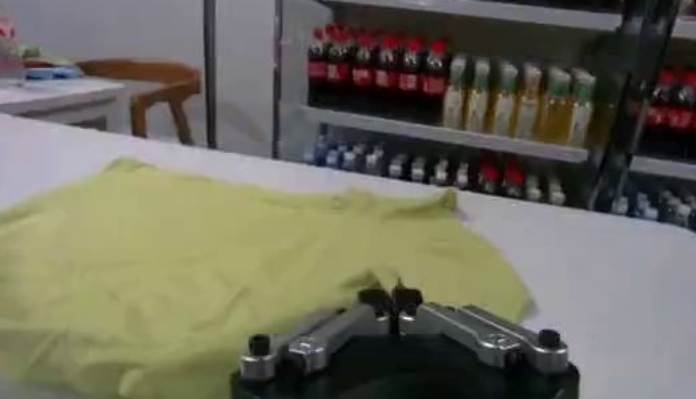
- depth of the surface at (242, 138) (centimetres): 217
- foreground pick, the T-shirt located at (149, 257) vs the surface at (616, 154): T-shirt located at (149, 257)
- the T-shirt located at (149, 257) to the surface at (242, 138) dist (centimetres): 182
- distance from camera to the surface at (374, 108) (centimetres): 138
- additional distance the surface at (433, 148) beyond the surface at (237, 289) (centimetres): 119
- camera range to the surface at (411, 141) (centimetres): 156
